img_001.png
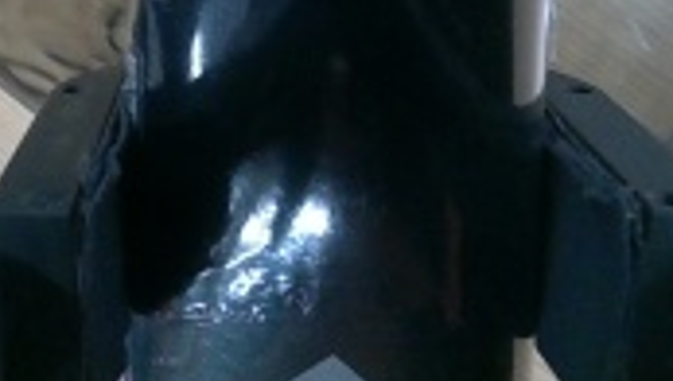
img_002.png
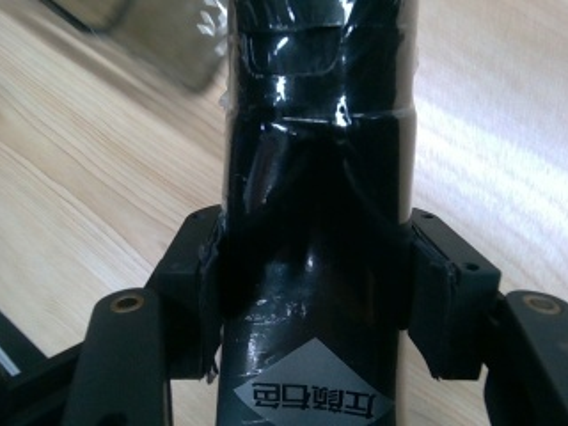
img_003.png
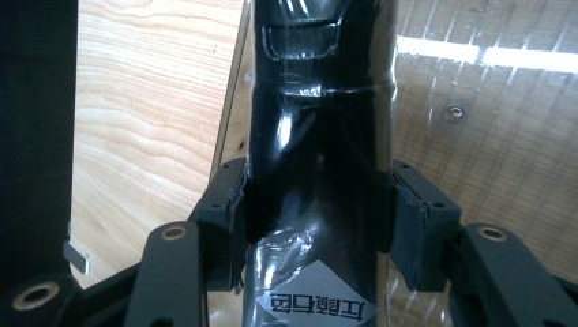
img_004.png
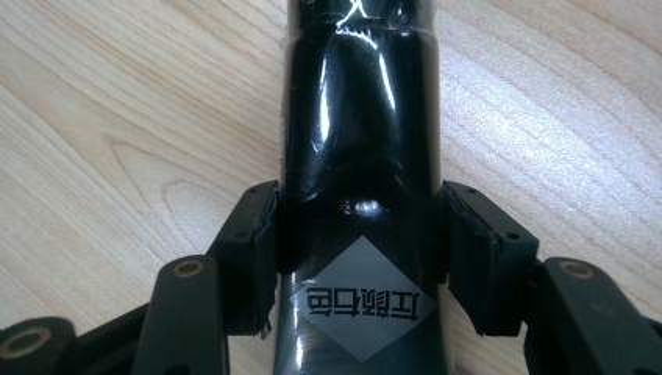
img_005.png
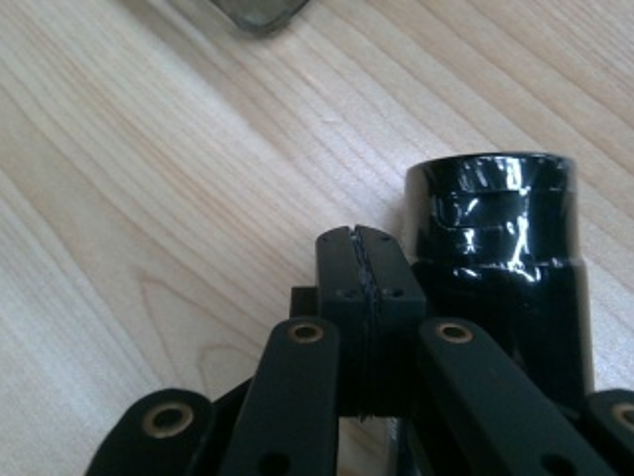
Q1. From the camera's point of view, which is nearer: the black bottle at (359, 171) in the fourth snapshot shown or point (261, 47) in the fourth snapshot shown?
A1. black bottle at (359, 171) in the fourth snapshot shown

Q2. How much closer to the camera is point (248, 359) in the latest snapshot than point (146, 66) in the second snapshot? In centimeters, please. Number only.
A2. 8.7

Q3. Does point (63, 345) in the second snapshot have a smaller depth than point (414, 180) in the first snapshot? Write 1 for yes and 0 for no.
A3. 0

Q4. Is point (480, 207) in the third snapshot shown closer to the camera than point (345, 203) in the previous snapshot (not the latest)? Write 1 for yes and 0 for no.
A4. 0

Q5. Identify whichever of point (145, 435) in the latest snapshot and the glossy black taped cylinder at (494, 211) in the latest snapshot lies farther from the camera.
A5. glossy black taped cylinder at (494, 211) in the latest snapshot

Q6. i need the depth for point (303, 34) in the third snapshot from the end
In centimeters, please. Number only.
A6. 7.1

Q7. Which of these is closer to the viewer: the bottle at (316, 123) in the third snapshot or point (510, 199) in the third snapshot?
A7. bottle at (316, 123) in the third snapshot

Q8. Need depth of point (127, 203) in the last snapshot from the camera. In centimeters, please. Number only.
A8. 13.3

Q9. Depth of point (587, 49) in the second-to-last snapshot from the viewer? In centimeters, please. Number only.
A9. 10.0

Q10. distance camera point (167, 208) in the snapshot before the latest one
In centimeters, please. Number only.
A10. 12.9

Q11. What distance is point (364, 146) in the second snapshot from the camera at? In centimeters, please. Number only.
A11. 7.4

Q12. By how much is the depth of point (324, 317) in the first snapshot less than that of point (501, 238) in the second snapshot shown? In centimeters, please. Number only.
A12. 8.7

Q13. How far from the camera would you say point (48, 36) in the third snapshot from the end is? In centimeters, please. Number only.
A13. 83.1

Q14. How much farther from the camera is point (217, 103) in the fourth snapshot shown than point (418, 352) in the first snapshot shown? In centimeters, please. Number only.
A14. 4.0

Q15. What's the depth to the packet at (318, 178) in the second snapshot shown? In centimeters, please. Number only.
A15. 7.4

